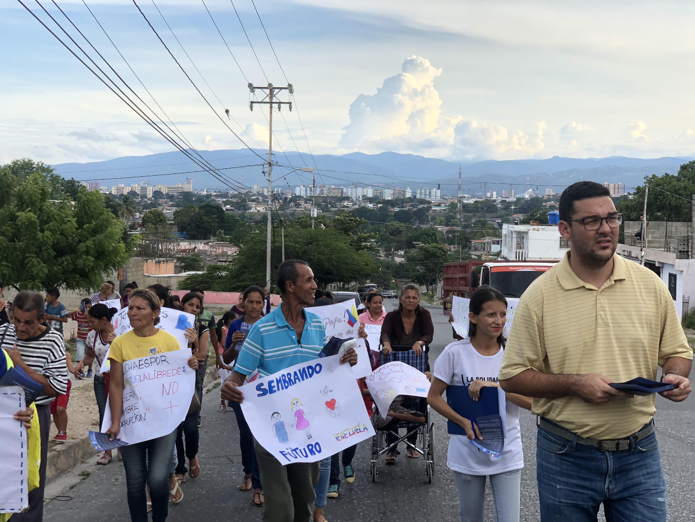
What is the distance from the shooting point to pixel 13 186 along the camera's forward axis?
95.6 feet

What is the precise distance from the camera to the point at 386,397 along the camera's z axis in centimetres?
663

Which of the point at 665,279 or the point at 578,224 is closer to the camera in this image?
the point at 578,224

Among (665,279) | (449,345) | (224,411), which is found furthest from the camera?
(665,279)

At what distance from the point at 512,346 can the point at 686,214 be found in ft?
222

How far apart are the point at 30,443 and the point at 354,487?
3.41 meters

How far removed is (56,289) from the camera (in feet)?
42.0

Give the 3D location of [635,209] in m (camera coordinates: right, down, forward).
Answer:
(28.43, -5.12, 66.62)

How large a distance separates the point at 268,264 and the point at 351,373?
110 feet

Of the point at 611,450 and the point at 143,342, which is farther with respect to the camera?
the point at 143,342

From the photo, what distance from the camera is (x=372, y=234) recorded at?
76.4 meters

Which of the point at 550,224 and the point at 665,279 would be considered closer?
the point at 665,279

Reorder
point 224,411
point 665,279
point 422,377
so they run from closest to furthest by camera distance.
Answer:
point 422,377 < point 224,411 < point 665,279

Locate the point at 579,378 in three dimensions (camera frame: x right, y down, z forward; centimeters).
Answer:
(99, 50, 287)

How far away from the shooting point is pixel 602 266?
120 inches

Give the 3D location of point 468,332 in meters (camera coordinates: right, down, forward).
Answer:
(0.86, 0.51, 4.76)

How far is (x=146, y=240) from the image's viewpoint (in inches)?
2758

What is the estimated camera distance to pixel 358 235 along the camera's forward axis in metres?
76.4

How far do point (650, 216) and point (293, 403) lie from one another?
69.8 m

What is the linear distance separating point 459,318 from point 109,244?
14313mm

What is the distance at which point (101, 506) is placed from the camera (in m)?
6.26

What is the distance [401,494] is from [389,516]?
0.65 meters

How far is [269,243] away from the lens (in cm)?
3869
